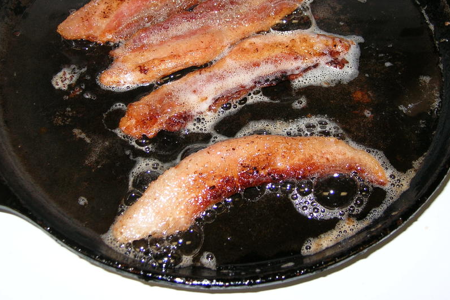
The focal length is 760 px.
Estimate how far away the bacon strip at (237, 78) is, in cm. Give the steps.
Edge pixels: (119, 128), (352, 40)
True size ≈ 13.8 cm
Size in pixels = √((352 − 119)² + (128 − 40)²) = 249 px
Depth = focal length × true size ÷ size in pixels = 760 × 13.8 ÷ 249 = 42.1 cm
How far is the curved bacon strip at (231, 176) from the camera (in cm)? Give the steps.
Edge pixels: (111, 230), (383, 168)
True size ≈ 14.2 cm
Size in pixels = √((383 − 111)² + (230 − 168)²) = 279 px
Depth = focal length × true size ÷ size in pixels = 760 × 14.2 ÷ 279 = 38.7 cm
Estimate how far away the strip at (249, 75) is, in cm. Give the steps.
Edge pixels: (119, 129), (354, 41)
True size ≈ 13.9 cm
Size in pixels = √((354 − 119)² + (129 − 41)²) = 251 px
Depth = focal length × true size ÷ size in pixels = 760 × 13.9 ÷ 251 = 42.1 cm
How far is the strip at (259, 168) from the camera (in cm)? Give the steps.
Edge pixels: (111, 229), (383, 167)
True size ≈ 14.2 cm
Size in pixels = √((383 − 111)² + (229 − 167)²) = 279 px
Depth = focal length × true size ÷ size in pixels = 760 × 14.2 ÷ 279 = 38.7 cm
